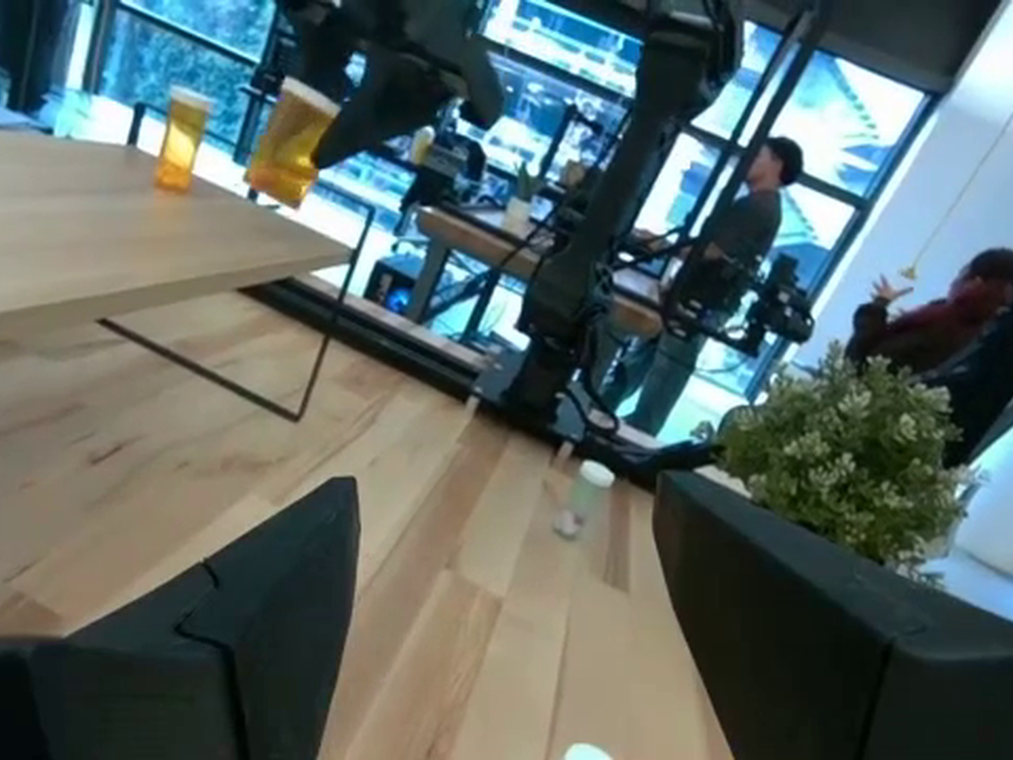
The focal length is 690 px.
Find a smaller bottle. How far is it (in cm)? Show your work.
Pixel: (594, 482)
Edges: (565, 537), (601, 466)
Size in the image = sqrt((601 - 565)^2 + (537 - 466)^2) = 80 px
Physical size: about 6.7 cm
Distance from the camera = focal length * physical size / size in the image = 690 * 6.7 / 80 = 57.8 cm
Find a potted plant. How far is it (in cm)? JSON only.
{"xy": [832, 452], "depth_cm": 49.0}
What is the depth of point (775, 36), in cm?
339.5
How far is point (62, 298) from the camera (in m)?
0.243
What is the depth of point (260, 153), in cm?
40.1
